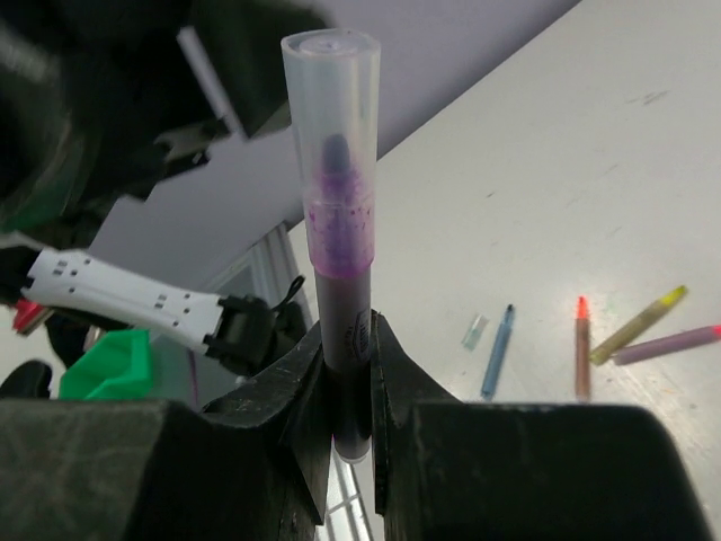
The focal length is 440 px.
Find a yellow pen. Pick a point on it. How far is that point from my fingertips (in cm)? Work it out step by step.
Where the fingertips would meet: at (353, 323), depth ≈ 14.9 cm
Yellow pen: at (661, 307), depth ≈ 40.6 cm
Forward = object depth - fingertip depth = 40.6 - 14.9 = 25.7 cm
Right of the fingertips ≈ 27.6 cm
Down from the fingertips ≈ 1.8 cm
Total distance = sqrt(forward^2 + right^2 + down^2) = sqrt(25.7^2 + 27.6^2 + 1.8^2) = 37.8 cm
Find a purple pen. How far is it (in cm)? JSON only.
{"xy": [331, 64], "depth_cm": 6.0}
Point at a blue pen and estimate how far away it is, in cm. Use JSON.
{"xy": [504, 329], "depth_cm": 48.3}
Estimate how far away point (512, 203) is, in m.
0.565
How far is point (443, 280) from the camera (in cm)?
56.6
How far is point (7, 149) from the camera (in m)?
0.129
